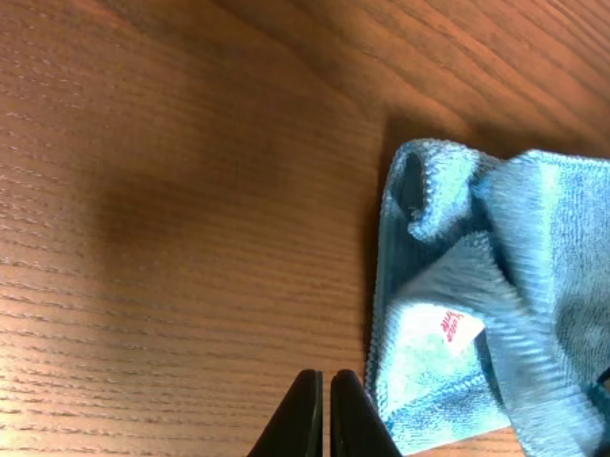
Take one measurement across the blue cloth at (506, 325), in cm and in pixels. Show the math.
Physical span ≈ 10.8 cm
Opposite edges: (495, 428), (527, 152)
Span in the image = √((527 − 495)² + (428 − 152)²) = 278 px
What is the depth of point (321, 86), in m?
0.163
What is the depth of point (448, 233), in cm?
15.7
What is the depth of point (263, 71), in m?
0.153
